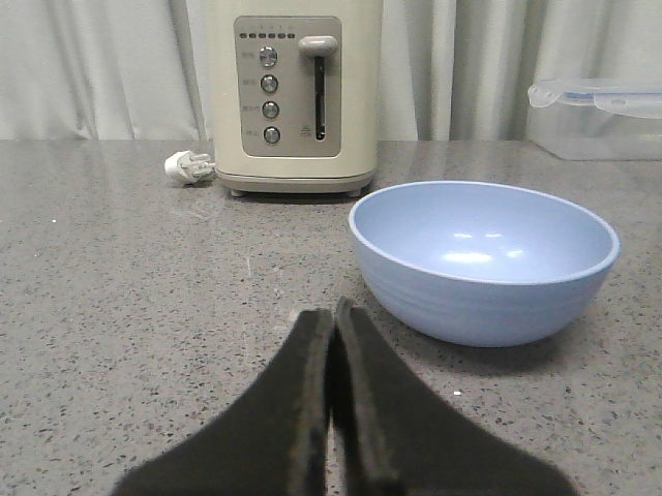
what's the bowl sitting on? a speckled countertop
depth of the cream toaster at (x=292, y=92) approx. 16.0 inches
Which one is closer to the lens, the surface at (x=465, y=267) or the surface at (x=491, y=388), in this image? the surface at (x=491, y=388)
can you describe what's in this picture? a light blue bowl sits on a speckled grey-brown counter, with a cream toaster and a clear plastic container behind it and dark gripper fingers at the bottom.
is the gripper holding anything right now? no, nothing
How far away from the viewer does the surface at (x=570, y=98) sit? approx. 21.8 inches
